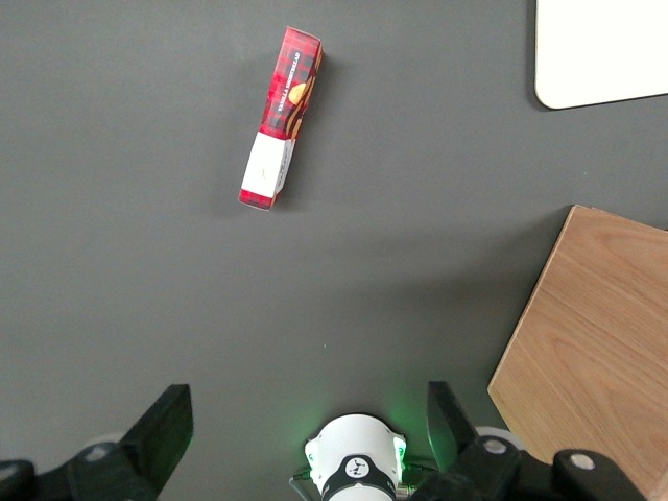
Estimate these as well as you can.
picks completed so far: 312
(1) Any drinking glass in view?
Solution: No, none visible.
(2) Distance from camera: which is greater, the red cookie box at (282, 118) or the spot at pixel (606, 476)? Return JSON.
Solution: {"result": "red cookie box at (282, 118)"}
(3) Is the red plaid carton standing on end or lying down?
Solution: It's lying down on the grey surface.
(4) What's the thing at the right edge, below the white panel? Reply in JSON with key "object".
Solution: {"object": "light brown wood-grain panel"}
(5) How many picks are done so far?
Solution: 312 picks
